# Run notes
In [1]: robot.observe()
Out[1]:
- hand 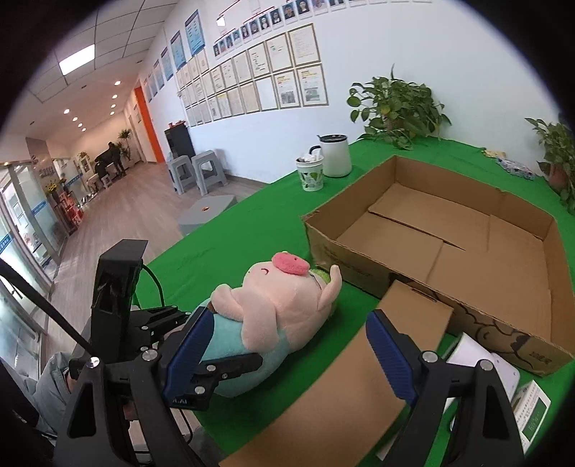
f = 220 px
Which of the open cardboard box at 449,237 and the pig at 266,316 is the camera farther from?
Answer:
The open cardboard box
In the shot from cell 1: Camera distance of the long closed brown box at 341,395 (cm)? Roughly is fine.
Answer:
Around 15 centimeters
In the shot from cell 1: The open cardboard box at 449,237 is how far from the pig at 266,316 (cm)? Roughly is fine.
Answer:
Around 35 centimeters
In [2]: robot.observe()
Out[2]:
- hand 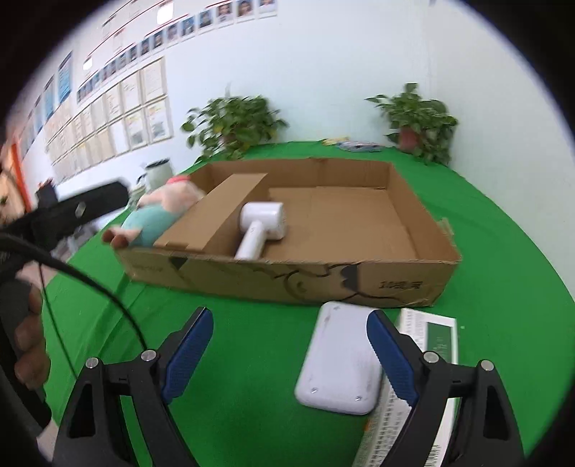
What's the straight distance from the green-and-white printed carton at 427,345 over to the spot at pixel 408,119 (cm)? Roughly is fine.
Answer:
Around 99 centimeters
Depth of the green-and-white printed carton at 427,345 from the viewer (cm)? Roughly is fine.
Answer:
Around 15 centimeters
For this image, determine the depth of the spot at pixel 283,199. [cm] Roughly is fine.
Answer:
Around 46 centimeters
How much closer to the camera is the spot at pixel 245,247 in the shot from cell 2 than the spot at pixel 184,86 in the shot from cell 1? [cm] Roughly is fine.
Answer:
184 centimeters
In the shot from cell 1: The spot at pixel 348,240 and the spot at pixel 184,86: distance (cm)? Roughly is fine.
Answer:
Around 317 centimeters
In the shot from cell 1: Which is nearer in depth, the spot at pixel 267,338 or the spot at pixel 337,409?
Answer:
The spot at pixel 337,409
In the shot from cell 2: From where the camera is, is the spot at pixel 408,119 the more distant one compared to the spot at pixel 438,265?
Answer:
Yes
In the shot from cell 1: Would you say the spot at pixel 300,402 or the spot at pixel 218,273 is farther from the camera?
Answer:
The spot at pixel 218,273
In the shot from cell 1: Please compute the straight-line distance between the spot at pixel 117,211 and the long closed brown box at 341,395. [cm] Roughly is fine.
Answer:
Around 418 centimeters
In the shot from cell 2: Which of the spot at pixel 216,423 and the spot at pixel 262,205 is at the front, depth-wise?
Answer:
The spot at pixel 216,423
